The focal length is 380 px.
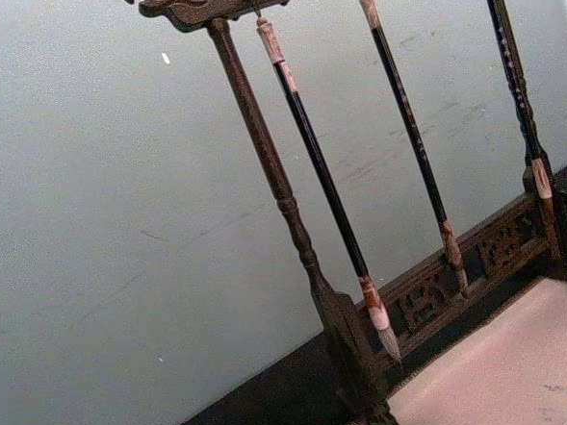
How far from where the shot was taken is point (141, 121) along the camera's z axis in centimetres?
37.5

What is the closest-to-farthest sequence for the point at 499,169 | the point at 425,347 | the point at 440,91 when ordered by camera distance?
the point at 425,347 < the point at 440,91 < the point at 499,169

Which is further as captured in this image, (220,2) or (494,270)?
(494,270)

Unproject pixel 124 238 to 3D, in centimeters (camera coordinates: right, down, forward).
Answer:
(-16.5, 2.7, 39.4)

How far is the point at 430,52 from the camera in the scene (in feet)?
1.53

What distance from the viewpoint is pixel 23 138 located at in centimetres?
34.4

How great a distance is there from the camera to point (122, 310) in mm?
407

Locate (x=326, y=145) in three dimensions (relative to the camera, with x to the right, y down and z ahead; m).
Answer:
(0.051, -0.079, 0.446)

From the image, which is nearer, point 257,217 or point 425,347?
point 425,347

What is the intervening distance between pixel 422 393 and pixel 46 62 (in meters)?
0.40

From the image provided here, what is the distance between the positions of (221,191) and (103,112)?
0.14 m

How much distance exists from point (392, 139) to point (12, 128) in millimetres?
404

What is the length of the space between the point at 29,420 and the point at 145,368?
122 mm

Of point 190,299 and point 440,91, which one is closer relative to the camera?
point 190,299

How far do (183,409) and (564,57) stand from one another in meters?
0.71

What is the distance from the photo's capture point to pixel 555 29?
0.53m

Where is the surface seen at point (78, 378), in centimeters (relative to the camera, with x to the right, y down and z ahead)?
(-21.9, 17.7, 40.6)

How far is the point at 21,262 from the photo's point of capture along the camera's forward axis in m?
0.37

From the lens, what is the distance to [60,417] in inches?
15.97

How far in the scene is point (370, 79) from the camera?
447 millimetres

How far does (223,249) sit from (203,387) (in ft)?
0.55

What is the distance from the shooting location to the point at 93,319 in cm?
40.0

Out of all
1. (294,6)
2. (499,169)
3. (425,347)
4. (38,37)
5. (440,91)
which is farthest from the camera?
(499,169)
